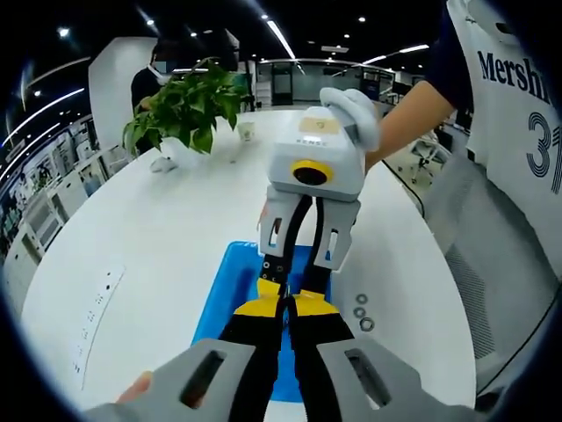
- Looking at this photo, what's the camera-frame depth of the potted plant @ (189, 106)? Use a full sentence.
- The potted plant @ (189, 106) has a depth from the camera of 14.3 in.
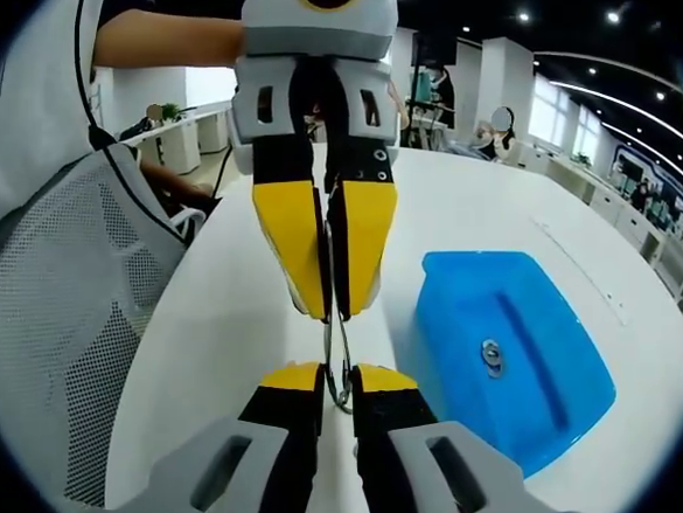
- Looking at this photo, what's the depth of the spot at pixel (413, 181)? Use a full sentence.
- The spot at pixel (413, 181) has a depth from the camera of 18.6 in.
